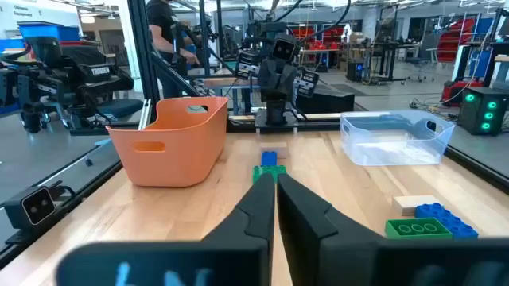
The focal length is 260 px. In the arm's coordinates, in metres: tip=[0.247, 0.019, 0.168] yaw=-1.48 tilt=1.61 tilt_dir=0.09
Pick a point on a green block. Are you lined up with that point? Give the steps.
Green block: at (416, 229)
Spot straight below the gripper: below the picture
Gap right in the picture ≈ 0.185 m
Gap up in the picture ≈ 0.165 m
Picture right, in the arm's axes = (cos(yaw), sin(yaw)) = (cos(-1.48), sin(-1.48)) = (0.091, -0.996)
Picture up, in the arm's axes = (-sin(yaw), cos(yaw)) = (0.996, 0.091)
Move = gap right * picture right + gap up * picture up = 0.185 * (0.091, -0.996) + 0.165 * (0.996, 0.091) = (0.181, -0.169) m
New position = tip + move = (0.247, 0.019) + (0.181, -0.169) = (0.428, -0.150) m
Length of the move = sqrt(0.181^2 + (-0.169)^2) = 0.248 m
Lined up (within 0.02 m)? 0.248 >= 0.02, so no
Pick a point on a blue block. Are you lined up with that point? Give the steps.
Blue block: at (426, 210)
Spot straight below the gripper: below the picture
Gap right in the picture ≈ 0.218 m
Gap up in the picture ≈ 0.196 m
Picture right, in the arm's axes = (cos(yaw), sin(yaw)) = (cos(-1.48), sin(-1.48)) = (0.091, -0.996)
Picture up, in the arm's axes = (-sin(yaw), cos(yaw)) = (0.996, 0.091)
Move = gap right * picture right + gap up * picture up = 0.218 * (0.091, -0.996) + 0.196 * (0.996, 0.091) = (0.215, -0.199) m
New position = tip + move = (0.247, 0.019) + (0.215, -0.199) = (0.462, -0.180) m
Length of the move = sqrt(0.215^2 + (-0.199)^2) = 0.293 m
Lined up (within 0.02 m)? 0.293 >= 0.02, so no
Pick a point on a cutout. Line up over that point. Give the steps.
Cutout: at (149, 146)
Spot straight below the gripper: below the picture
Gap right in the picture ≈ -0.198 m
Gap up in the picture ≈ 0.330 m
Picture right, in the arm's axes = (cos(yaw), sin(yaw)) = (cos(-1.48), sin(-1.48)) = (0.091, -0.996)
Picture up, in the arm's axes = (-sin(yaw), cos(yaw)) = (0.996, 0.091)
Move = gap right * picture right + gap up * picture up = -0.198 * (0.091, -0.996) + 0.330 * (0.996, 0.091) = (0.311, 0.227) m
New position = tip + move = (0.247, 0.019) + (0.311, 0.227) = (0.558, 0.246) m
Length of the move = sqrt(0.311^2 + 0.227^2) = 0.385 m
Lined up already (within 0.02 m)? 0.385 >= 0.02, so no
